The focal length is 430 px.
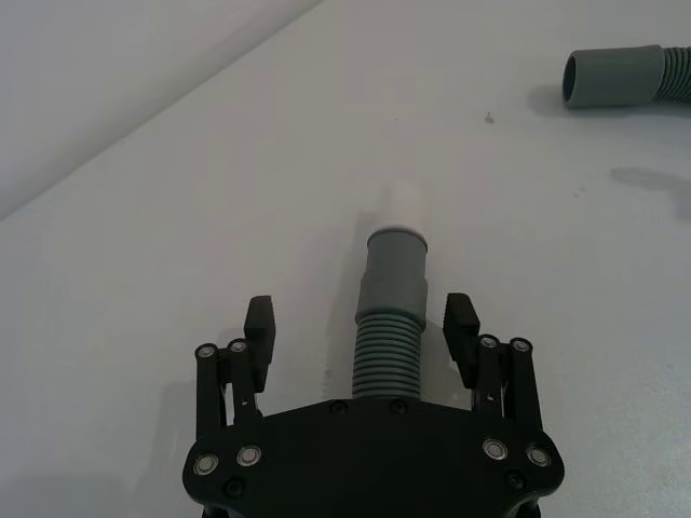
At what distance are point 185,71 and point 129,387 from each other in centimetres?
21.3

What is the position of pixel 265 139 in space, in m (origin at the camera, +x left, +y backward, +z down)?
(0.040, -0.215, -0.061)

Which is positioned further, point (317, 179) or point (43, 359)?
point (317, 179)

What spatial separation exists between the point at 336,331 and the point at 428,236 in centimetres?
5.6

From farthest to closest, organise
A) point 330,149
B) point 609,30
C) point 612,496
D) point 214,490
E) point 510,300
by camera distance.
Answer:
point 609,30 > point 330,149 > point 510,300 > point 612,496 > point 214,490

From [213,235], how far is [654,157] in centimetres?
21.6

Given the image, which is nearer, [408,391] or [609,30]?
[408,391]

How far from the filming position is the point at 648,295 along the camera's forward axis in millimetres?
164

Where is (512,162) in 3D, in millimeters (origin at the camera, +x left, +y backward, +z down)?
(-81, -203, -47)

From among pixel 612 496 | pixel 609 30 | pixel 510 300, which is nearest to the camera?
pixel 612 496

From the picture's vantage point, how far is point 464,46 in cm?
26.1

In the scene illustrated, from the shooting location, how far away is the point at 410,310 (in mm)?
150

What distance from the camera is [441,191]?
194 mm

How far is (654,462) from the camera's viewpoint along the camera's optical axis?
0.434ft

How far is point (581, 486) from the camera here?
12.8cm

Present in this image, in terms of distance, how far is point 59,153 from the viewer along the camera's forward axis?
0.752 feet

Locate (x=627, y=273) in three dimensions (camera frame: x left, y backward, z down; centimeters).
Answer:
(-11.4, -16.9, 0.5)

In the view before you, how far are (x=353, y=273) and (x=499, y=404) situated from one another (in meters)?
0.079

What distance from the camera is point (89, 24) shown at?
0.222 metres

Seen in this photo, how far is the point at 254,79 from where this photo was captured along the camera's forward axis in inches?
9.62

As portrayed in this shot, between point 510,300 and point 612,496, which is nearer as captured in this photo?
point 612,496

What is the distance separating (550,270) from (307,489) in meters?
0.131

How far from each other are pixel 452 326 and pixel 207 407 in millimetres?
83
